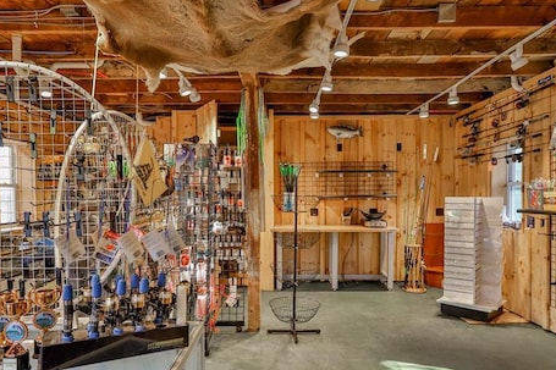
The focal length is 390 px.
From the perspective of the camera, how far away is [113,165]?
7.43ft

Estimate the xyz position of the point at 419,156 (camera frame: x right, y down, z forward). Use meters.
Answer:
(2.40, -0.46, 6.67)

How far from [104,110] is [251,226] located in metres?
2.45

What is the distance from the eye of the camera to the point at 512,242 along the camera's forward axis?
4.90 meters

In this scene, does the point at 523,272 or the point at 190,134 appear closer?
the point at 523,272

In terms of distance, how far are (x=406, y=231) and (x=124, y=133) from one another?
206 inches

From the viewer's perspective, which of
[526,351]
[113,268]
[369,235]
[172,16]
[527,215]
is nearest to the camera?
[172,16]

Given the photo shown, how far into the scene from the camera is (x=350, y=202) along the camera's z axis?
6.66 meters

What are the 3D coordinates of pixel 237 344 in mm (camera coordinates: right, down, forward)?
(-397, 1581, 3780)

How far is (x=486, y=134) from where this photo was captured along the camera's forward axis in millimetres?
5586

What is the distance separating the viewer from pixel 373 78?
15.3ft

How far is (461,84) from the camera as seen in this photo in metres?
5.09

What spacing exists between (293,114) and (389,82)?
1956mm

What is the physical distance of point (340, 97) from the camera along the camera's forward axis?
18.5 feet

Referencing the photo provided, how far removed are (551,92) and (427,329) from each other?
2.85 meters

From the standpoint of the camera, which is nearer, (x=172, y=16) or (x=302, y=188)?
(x=172, y=16)

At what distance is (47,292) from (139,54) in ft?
3.33

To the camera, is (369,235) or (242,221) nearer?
(242,221)

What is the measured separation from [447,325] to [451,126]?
11.7ft

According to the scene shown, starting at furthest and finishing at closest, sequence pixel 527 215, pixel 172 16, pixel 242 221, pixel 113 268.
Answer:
pixel 242 221
pixel 527 215
pixel 113 268
pixel 172 16

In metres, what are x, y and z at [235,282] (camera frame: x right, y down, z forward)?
(-0.51, 1.17, 4.63)

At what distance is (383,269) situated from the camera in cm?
651

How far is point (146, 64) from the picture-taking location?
150cm
